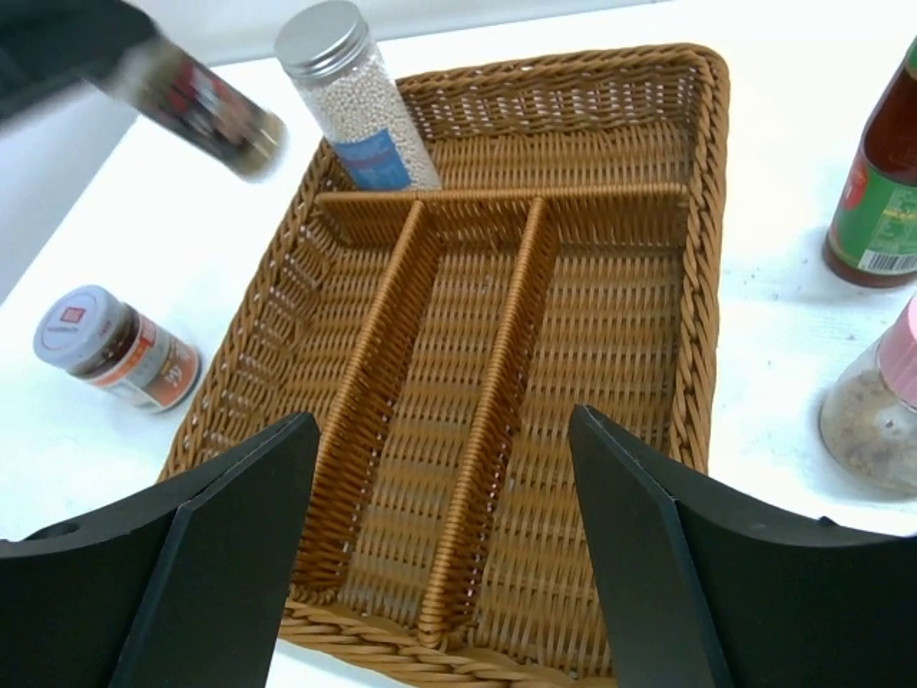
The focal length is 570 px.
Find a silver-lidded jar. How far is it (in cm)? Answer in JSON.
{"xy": [325, 49], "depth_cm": 32.0}
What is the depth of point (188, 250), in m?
0.535
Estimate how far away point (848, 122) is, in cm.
37.0
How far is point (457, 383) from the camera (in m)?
0.359
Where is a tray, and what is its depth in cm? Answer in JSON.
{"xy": [440, 323], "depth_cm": 38.6}
